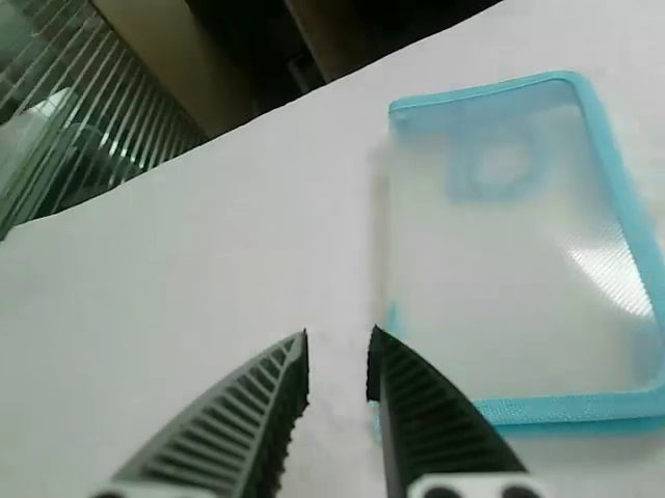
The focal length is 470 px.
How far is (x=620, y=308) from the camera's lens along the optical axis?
21.7 cm

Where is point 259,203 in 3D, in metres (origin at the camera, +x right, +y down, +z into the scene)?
(-0.062, -0.039, 0.392)

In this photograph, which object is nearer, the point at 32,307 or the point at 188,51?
the point at 32,307

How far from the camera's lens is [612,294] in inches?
8.78

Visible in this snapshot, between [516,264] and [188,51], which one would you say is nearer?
[516,264]

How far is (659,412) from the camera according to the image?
18.5cm

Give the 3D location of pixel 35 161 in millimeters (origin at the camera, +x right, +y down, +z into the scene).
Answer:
(-450, -135, 713)

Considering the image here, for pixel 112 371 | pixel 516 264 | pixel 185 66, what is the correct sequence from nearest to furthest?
pixel 516 264
pixel 112 371
pixel 185 66

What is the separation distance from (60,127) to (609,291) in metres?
0.842

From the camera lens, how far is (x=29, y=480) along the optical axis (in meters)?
0.310

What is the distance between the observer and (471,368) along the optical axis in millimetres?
230

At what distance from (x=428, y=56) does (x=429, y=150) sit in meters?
0.124

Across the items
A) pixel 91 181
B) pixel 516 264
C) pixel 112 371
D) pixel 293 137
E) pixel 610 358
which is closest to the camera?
pixel 610 358

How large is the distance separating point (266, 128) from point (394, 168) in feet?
0.565

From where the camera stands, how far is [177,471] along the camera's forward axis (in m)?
0.082

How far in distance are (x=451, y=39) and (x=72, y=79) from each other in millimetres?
719

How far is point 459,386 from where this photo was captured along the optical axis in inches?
8.96

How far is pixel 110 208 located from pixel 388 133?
31.3cm

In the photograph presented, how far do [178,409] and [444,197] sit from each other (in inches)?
8.51

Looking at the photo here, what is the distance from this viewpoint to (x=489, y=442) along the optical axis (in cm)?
8.9

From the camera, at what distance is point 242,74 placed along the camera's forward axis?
4.845ft

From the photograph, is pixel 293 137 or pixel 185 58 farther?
pixel 185 58

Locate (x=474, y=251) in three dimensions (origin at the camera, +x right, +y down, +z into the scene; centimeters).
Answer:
(8.2, 0.1, 27.1)
